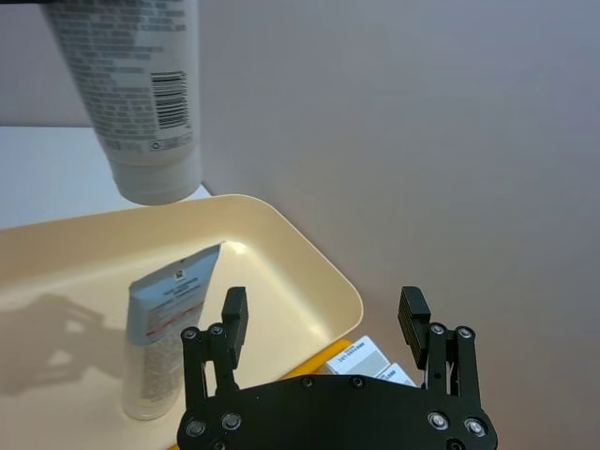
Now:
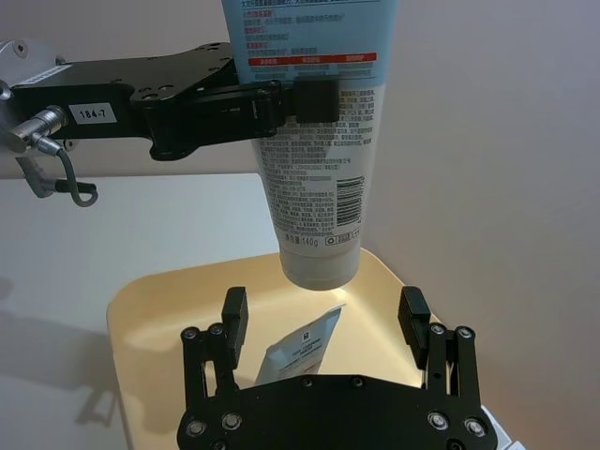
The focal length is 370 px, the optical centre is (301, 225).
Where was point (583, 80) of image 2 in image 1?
[451, 22]
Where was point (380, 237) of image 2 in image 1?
[277, 188]
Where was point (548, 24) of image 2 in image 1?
out of view
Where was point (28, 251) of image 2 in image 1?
out of view
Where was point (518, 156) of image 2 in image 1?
[399, 98]
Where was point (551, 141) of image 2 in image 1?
[426, 82]
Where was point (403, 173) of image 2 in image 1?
[297, 121]
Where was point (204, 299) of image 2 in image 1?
[82, 256]
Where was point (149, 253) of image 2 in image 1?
[14, 210]
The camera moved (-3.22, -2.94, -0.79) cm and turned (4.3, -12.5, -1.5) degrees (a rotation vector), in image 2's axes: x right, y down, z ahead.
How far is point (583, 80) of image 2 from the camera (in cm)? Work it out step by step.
In image 1: (451, 22)
Lens distortion: small
Corrected for the turn = (451, 22) rotated by (-4.3, 12.5, 1.5) degrees = (553, 40)
Parallax in y = 40 - 80 = -40 px
Pixels from centre = 40 - 225 = -185 px
Depth = (focal length · move down - pixels from centre · move ahead) / parallax = (370 · (-2.94) - (-185) · (-0.79)) / (-40) = (-1087.8 - 146.15) / (-40) = -1233.95 / (-40) = 30.8 cm
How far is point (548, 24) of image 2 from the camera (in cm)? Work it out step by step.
In image 1: out of view, so can't triangulate
Depth by eye ≈ 32.4 cm
